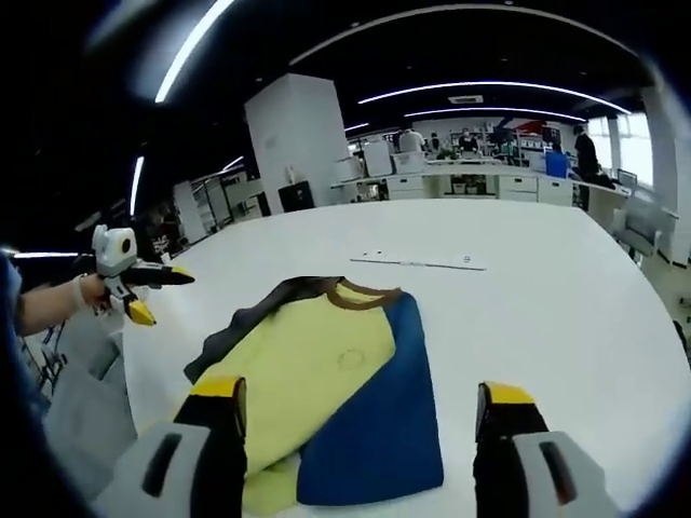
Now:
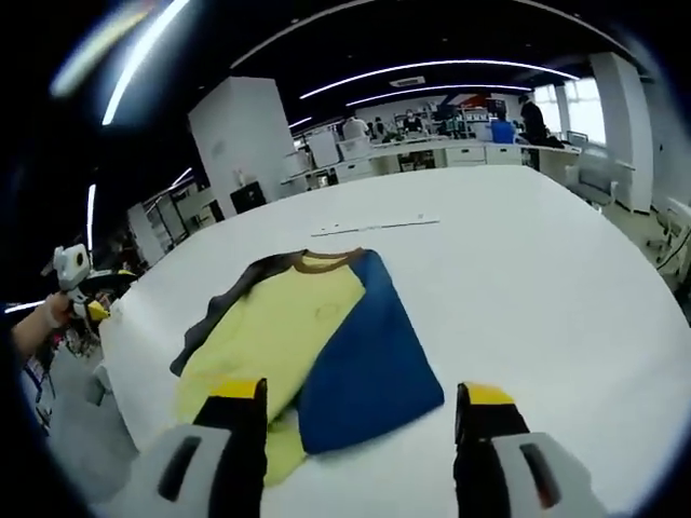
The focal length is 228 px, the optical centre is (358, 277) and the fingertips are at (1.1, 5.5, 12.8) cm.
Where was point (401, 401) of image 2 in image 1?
[403, 477]
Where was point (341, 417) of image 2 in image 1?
[340, 480]
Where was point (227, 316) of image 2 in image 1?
[250, 335]
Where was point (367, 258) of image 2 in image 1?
[404, 303]
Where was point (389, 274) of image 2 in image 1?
[423, 330]
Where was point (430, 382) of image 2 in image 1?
[435, 463]
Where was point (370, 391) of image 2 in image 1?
[375, 461]
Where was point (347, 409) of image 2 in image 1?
[347, 474]
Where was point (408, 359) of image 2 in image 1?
[420, 435]
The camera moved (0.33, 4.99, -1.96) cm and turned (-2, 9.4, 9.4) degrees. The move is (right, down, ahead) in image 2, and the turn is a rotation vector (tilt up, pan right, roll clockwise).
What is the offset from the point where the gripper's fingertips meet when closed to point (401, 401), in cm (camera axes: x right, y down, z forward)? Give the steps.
Same point in image 1: (403, 477)
Lens distortion: too large to triangulate
Depth by eye ~ 15.5 cm
Right of the camera ~ 3.4 cm
Down from the camera ~ 9.6 cm
Offset = (right, down, depth) - fingertips = (3.4, 9.6, 15.5) - (1.1, 5.5, 12.8) = (2.3, 4.1, 2.7) cm
Would the fingertips close on that exact spot? no
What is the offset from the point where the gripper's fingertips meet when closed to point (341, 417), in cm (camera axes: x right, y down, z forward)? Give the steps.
Same point in image 1: (340, 480)
Lens distortion: too large to triangulate
Depth by eye ~ 14.8 cm
Right of the camera ~ -1.3 cm
Down from the camera ~ 10.5 cm
Offset = (right, down, depth) - fingertips = (-1.3, 10.5, 14.8) - (1.1, 5.5, 12.8) = (-2.4, 5.0, 2.0) cm
Would the fingertips close on that exact spot? no
